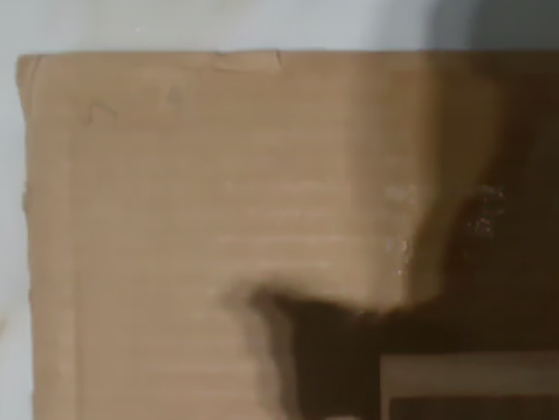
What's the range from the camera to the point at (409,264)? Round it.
About 25 cm.
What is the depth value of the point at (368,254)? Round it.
Roughly 25 cm from the viewpoint.
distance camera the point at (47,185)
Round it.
Around 26 cm.
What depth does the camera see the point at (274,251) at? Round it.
Its depth is about 25 cm.
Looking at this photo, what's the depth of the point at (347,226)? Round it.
Roughly 25 cm.
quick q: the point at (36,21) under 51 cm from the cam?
Yes.
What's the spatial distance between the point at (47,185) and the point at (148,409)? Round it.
It's about 7 cm.
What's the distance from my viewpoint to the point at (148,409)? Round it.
Depth: 26 cm.
